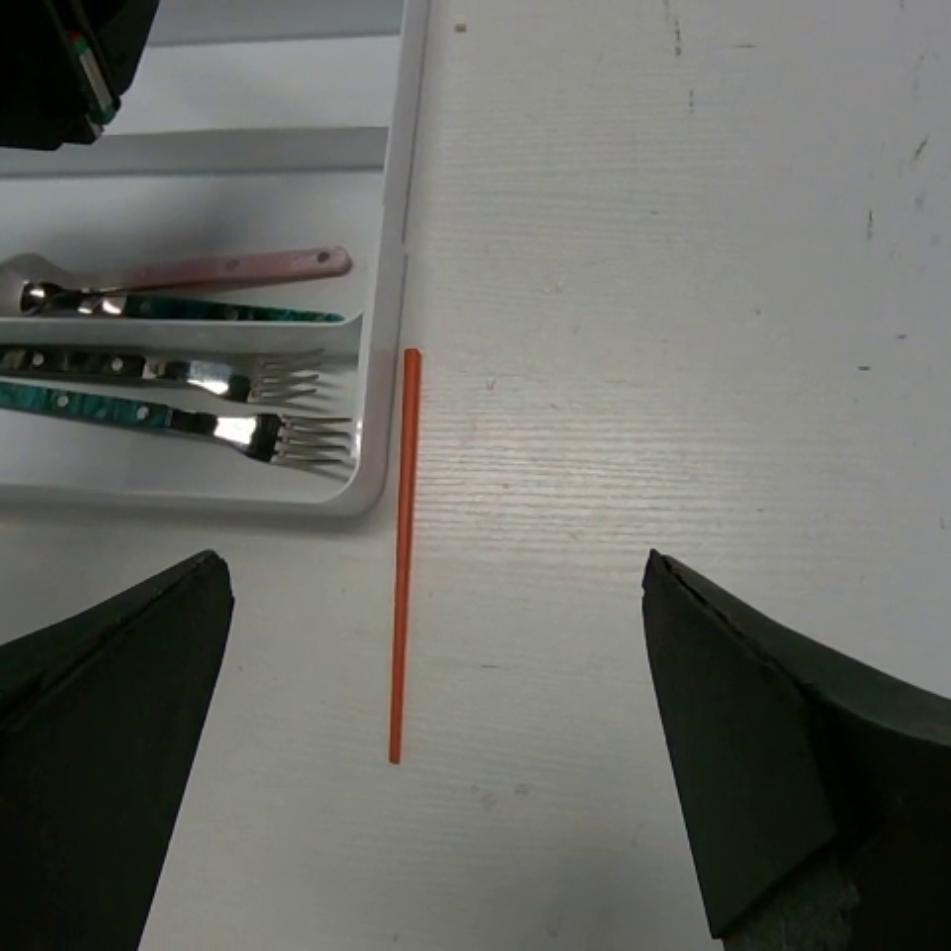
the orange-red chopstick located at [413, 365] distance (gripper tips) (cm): 23
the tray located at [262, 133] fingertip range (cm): 32
